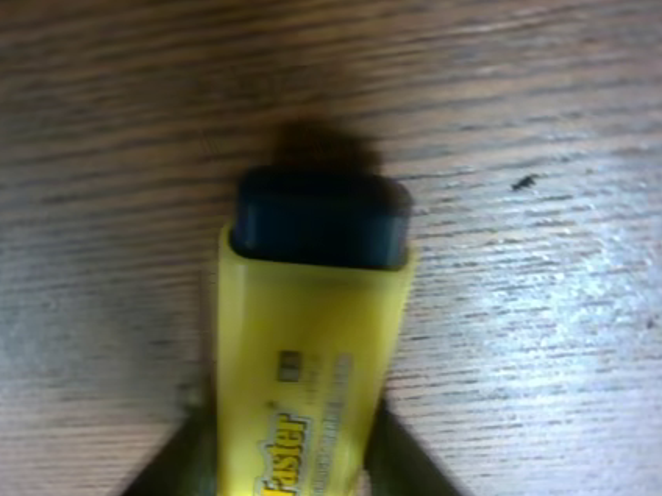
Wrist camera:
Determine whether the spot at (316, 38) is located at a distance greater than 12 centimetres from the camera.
no
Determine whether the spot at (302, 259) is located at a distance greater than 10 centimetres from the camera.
no
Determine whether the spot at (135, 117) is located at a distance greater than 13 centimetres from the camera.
no
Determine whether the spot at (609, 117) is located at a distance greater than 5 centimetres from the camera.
yes
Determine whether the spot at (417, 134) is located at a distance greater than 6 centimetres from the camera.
yes
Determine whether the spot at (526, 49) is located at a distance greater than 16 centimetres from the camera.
no
